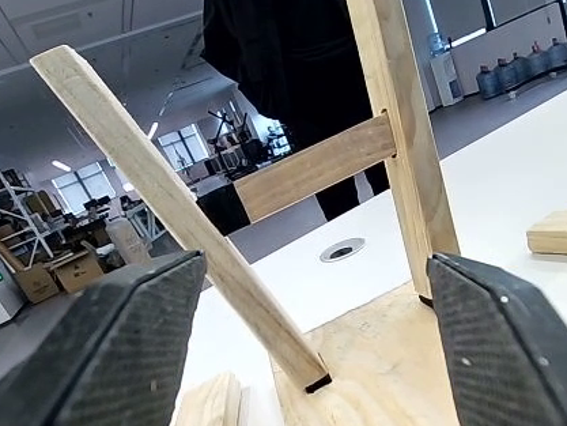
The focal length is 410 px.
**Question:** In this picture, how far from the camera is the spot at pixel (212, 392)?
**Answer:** approx. 26.7 centimetres

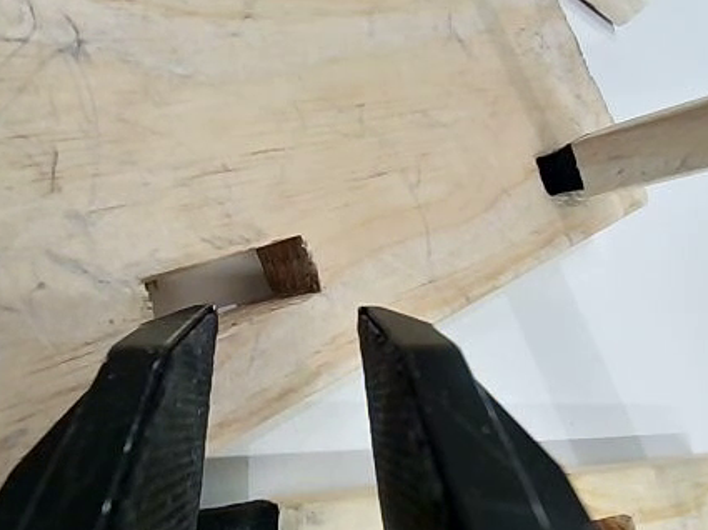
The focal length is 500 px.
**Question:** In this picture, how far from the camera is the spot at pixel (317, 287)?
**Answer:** approx. 12.2 centimetres

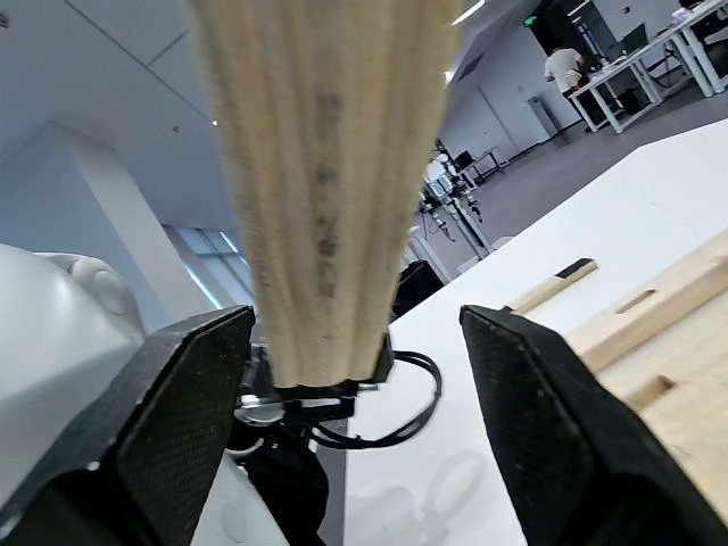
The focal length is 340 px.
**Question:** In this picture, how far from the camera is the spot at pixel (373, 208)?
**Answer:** approx. 7.1 centimetres

